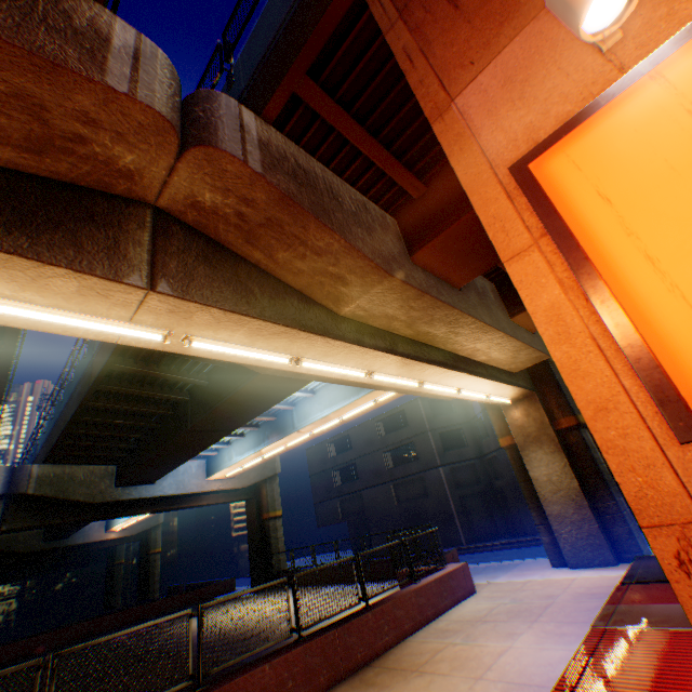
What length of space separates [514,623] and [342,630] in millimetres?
4318

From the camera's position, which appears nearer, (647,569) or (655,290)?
(655,290)

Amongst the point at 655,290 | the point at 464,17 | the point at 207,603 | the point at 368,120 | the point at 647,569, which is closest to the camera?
the point at 655,290

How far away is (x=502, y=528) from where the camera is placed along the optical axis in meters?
26.5

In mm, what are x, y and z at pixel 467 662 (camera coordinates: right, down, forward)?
(2535, 6591, 7211)

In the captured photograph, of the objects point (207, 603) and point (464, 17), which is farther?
point (207, 603)

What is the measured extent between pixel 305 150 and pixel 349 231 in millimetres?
2118

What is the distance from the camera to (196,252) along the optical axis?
5.29 m

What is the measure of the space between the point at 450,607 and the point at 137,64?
14.7 metres

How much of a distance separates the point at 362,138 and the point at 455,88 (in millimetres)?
3929

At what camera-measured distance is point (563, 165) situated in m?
1.86

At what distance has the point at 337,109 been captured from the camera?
5.77m

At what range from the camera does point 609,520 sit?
1207 cm

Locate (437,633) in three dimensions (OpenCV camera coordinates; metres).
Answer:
(2.42, 7.62, 9.18)

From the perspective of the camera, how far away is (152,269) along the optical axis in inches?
182

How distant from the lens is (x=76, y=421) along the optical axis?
619 inches

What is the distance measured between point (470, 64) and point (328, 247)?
3.39m

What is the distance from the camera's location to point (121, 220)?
15.3 feet

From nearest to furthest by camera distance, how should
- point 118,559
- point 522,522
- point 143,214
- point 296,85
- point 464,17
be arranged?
1. point 464,17
2. point 143,214
3. point 296,85
4. point 522,522
5. point 118,559

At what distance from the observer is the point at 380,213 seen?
7371 millimetres

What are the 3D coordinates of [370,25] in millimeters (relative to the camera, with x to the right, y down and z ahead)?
(365, -4814, 5195)

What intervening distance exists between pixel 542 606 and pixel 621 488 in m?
10.8

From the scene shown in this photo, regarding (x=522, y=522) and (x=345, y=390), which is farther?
(x=522, y=522)
